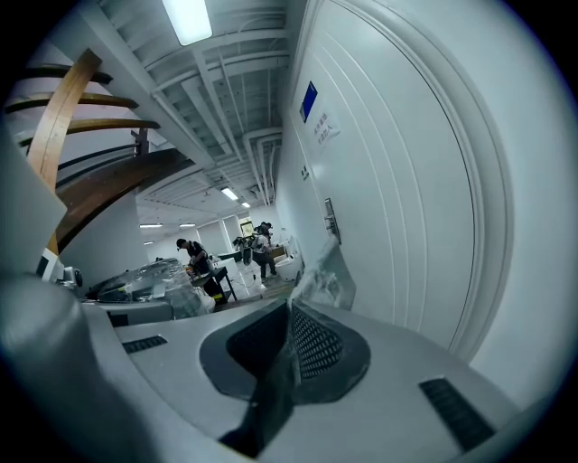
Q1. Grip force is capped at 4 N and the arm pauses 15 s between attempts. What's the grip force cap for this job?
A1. The grip force is capped at 4 N.

Q2. The spot at pixel (244,210) vs the spot at pixel (414,256): is the first one farther from the camera? (yes/no)
A2. yes

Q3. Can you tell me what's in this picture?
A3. A fisheye view of a white indoor workspace with a door on the right, curved wooden pieces on the left, and people standing among equipment in the background.

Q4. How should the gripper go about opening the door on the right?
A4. Grip the metal handle gently, work it without forcing, and keep the arm clear of the door as it swings.

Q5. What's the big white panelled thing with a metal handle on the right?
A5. a white door

Q6. What distance separates the white wall at (406,209) from the camera?
A6. 37.0 centimetres

